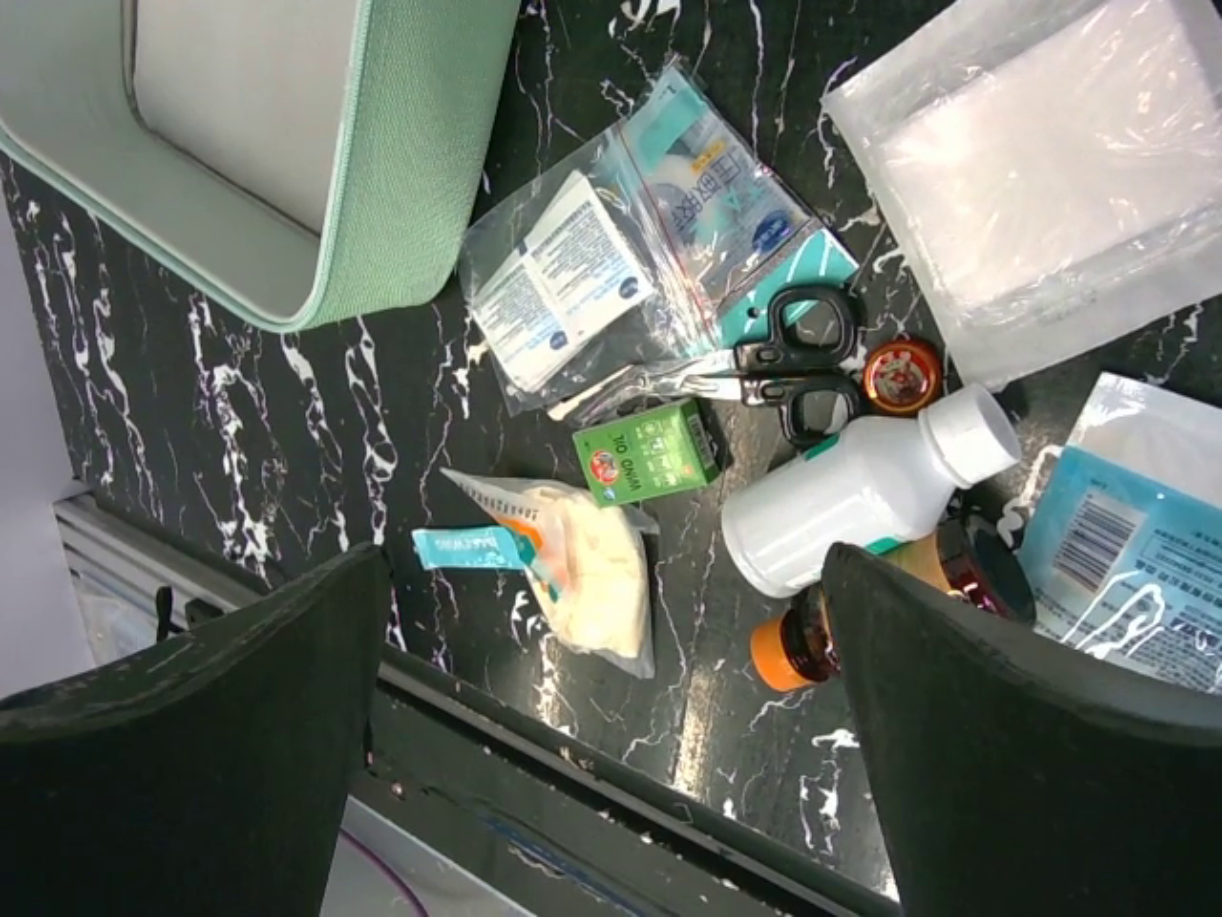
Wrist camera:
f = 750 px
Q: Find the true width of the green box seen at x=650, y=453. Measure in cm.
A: 3.6
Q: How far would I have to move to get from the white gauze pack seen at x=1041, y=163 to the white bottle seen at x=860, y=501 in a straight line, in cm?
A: 11.4
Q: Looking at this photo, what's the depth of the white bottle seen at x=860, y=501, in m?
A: 0.250
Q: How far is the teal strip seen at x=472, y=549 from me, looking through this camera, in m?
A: 0.408
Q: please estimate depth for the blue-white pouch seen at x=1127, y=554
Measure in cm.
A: 23.4
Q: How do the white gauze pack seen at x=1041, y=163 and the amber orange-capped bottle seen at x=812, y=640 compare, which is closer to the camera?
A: white gauze pack
